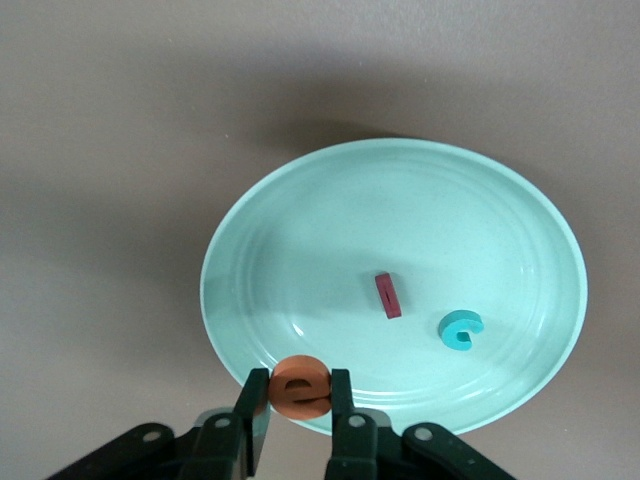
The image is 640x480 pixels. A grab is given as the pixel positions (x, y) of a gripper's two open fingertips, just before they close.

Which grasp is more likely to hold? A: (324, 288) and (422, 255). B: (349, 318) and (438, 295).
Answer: B

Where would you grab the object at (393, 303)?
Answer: [[358, 316], [428, 289]]

